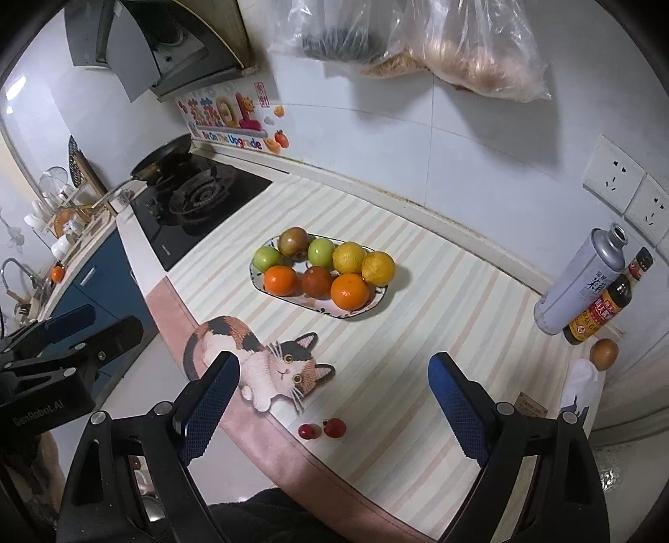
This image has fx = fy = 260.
Can I get the width of the yellow fruit at 379,265?
A. 8.8 cm
B. 5.6 cm
B
What gripper opening do I need for the large orange at 349,291?
A. 3.6 cm
B. 2.1 cm
C. 1.2 cm
D. 6.0 cm
D
Give me the depth of the plate at 321,306.
A. 45.2 cm
B. 28.2 cm
A
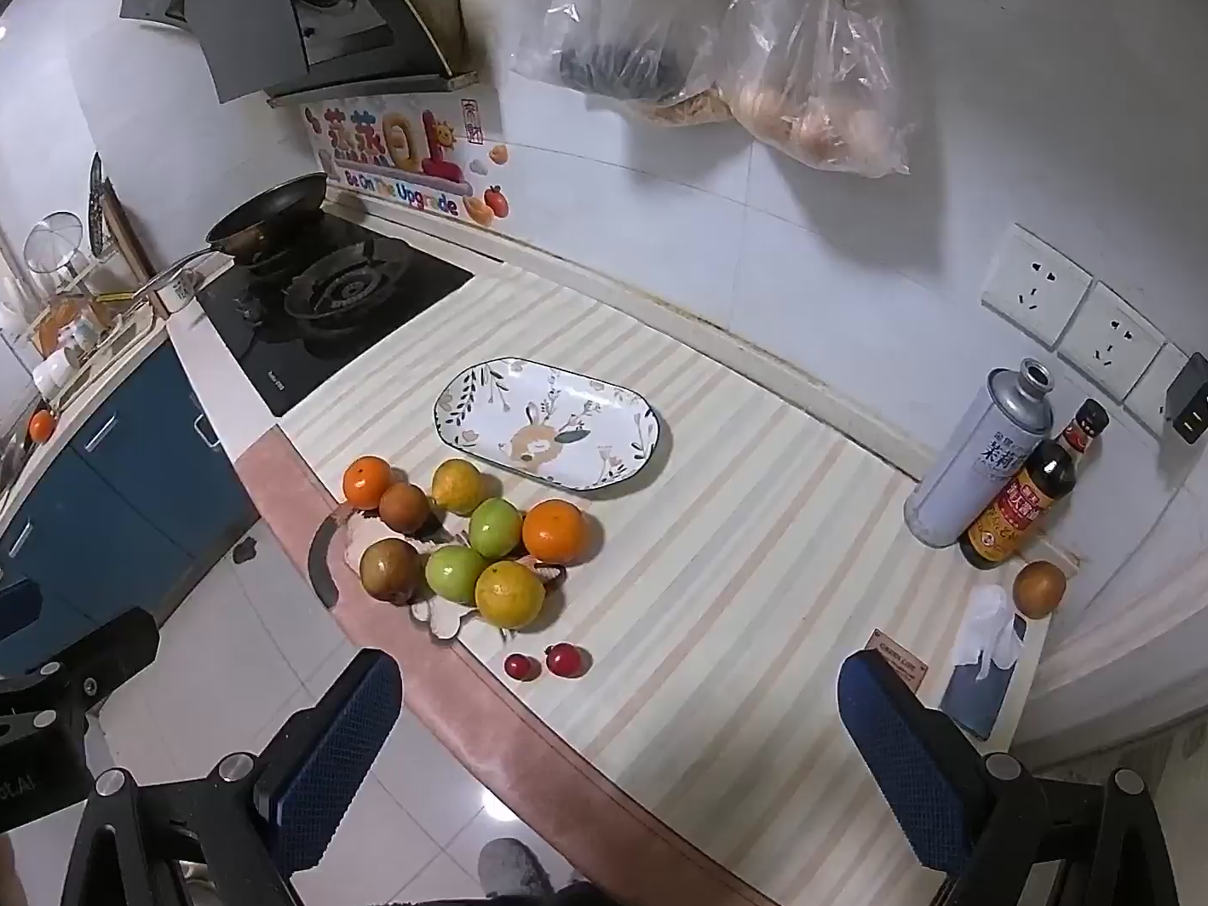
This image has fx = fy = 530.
Can I get the width of the fruit at 511,594?
A. 6.2 cm
B. 3.1 cm
C. 12.5 cm
D. 1.5 cm
A
Give me the depth of the sauce bottle at 1046,479.
A. 38.0 cm
B. 145.4 cm
C. 93.0 cm
D. 59.4 cm
A
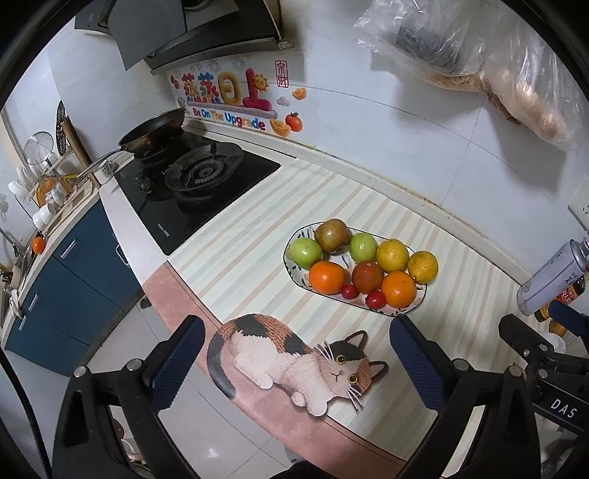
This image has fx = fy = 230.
Can I get the width of the brown pear at 332,235?
A. 12.6 cm
B. 4.3 cm
C. 6.1 cm
D. 8.8 cm
C
Give me the depth of the patterned plate at 299,275.
A. 88.0 cm
B. 41.0 cm
B
